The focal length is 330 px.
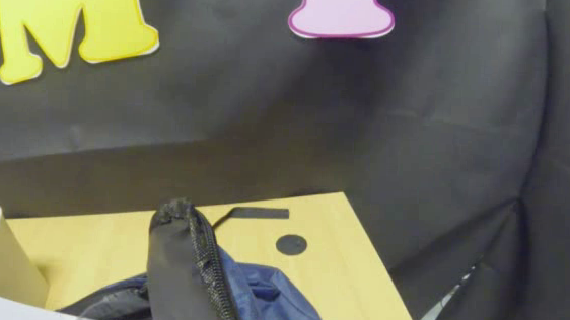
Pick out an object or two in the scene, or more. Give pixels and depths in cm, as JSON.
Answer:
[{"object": "bag", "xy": [283, 305], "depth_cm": 39.3}]

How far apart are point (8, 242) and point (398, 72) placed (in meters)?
0.706

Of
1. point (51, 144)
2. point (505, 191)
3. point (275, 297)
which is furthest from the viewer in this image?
point (505, 191)

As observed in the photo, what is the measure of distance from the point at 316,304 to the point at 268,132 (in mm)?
341

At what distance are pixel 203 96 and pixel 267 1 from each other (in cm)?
21.1

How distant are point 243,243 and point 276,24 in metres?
0.428

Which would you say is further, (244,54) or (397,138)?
(397,138)

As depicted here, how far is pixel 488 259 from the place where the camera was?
0.679m

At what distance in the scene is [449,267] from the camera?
72.3 cm

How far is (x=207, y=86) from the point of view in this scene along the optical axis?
0.541 metres

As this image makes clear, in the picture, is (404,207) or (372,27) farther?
(404,207)

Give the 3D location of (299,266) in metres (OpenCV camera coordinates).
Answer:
(0.027, 0.194, 0.517)

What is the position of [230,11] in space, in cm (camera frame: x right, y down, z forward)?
(-7.8, -27.3, 48.3)

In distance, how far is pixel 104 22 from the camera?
0.466 m

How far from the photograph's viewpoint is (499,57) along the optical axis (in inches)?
20.38

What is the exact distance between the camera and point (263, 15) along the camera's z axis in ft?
1.606

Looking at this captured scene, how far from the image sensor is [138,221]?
25.06 inches

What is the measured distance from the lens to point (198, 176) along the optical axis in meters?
0.635
